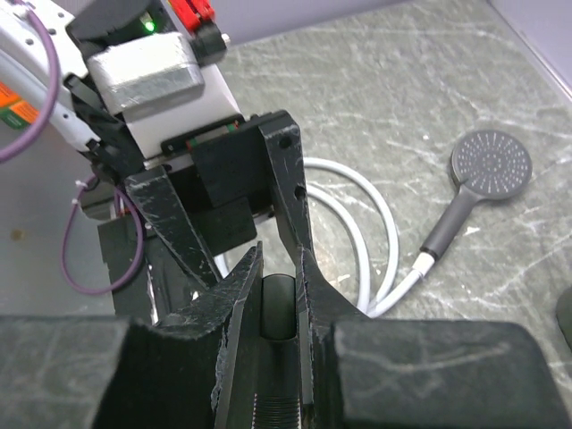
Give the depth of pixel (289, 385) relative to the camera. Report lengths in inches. I'd say 5.4 inches.
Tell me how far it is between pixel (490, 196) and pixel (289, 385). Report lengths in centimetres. About 50.7 centimetres, straight-line.
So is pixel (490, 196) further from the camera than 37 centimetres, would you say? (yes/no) Yes.
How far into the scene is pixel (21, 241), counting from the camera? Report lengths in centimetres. Its depth is about 54.2 centimetres.
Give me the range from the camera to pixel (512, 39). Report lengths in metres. 0.699 metres.
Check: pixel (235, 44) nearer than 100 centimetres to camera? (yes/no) Yes.
